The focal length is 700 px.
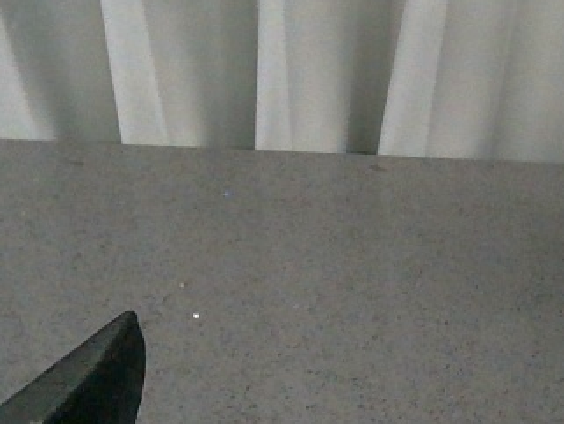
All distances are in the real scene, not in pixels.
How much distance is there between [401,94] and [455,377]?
0.926 ft

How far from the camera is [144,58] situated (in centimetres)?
62.7

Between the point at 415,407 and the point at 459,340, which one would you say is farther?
the point at 459,340

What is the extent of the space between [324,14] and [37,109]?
0.29 m

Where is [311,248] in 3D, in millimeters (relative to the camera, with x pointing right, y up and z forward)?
(24, -29, 551)

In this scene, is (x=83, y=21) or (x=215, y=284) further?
(x=83, y=21)

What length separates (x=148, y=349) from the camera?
46.9 cm

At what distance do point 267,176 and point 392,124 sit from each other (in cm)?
12.5

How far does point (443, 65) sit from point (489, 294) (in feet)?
0.72

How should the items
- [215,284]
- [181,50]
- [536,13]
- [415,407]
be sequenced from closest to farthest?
1. [415,407]
2. [215,284]
3. [536,13]
4. [181,50]

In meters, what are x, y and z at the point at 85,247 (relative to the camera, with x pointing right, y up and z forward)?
(-0.150, -0.027, 0.565)

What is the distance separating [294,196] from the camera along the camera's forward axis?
2.023 ft

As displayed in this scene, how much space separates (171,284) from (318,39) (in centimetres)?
24.3

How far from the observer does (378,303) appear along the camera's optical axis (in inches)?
19.47

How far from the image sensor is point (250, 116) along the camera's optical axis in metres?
0.70

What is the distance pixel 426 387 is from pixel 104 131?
0.44 metres

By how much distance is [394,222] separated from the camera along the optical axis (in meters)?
0.58

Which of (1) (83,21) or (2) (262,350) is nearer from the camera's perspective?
(2) (262,350)

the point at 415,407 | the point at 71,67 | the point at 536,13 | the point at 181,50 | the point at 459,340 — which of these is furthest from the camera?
the point at 71,67

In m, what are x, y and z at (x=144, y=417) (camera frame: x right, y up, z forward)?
(-0.078, -0.119, 0.423)

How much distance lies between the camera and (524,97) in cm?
62.8

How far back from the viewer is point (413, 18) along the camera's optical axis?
1.881ft

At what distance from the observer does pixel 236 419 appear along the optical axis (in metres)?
0.42
